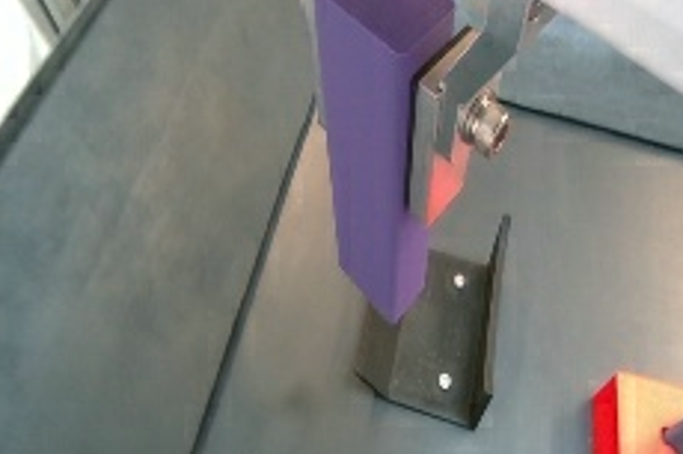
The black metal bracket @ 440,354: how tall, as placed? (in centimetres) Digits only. 6.0
